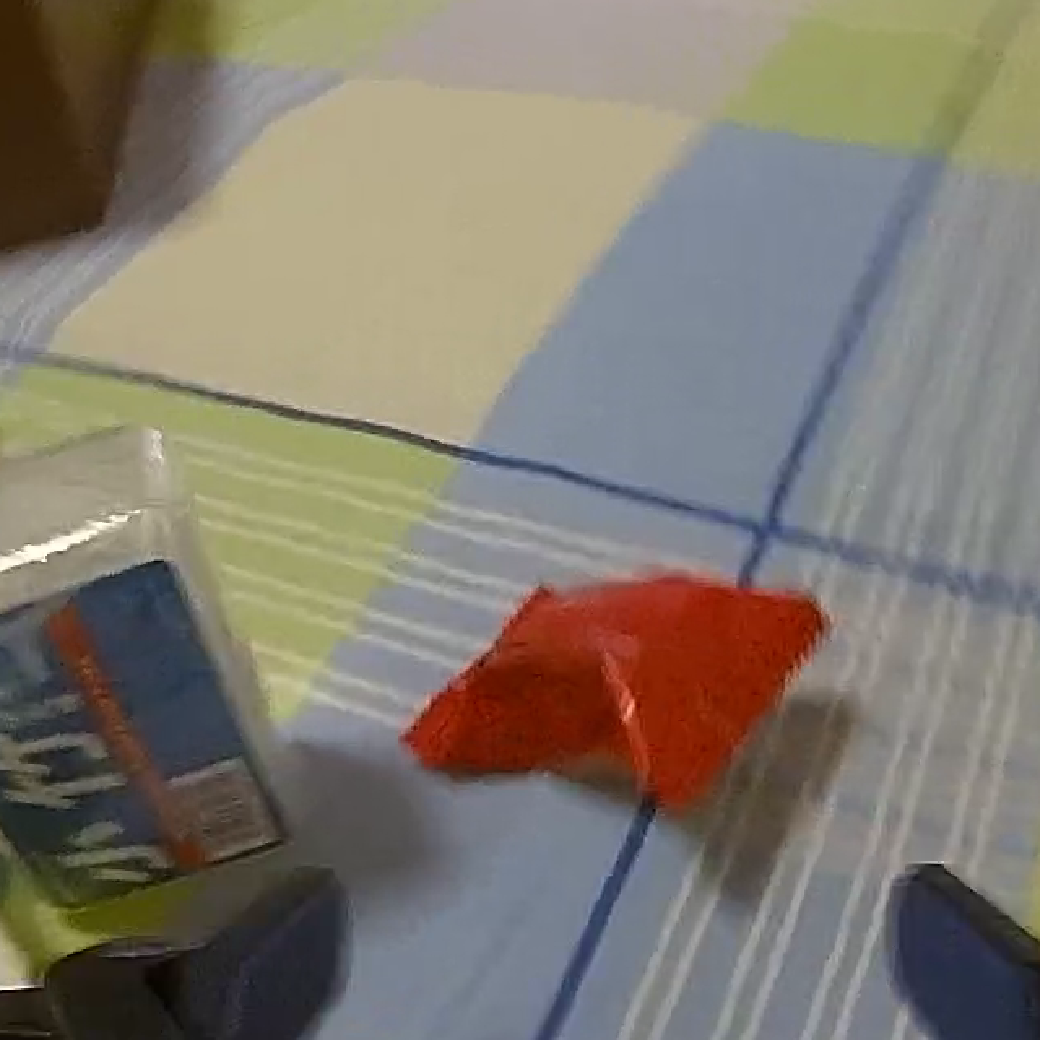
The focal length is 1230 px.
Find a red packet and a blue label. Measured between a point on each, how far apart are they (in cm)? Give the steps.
Red packet: pixel (624, 707), depth ~ 20.4 cm
Blue label: pixel (72, 675), depth ~ 17.8 cm
Offset across the image ~ 8.7 cm
Depth offset = 20.4 - 17.8 = 2.6 cm
Distance = sqrt(offset across the image**2 + depth offset**2) = sqrt(8.7**2 + 2.6**2) = 9.1 cm
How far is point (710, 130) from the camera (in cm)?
39.5
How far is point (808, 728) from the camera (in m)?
0.244
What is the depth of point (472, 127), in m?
0.405
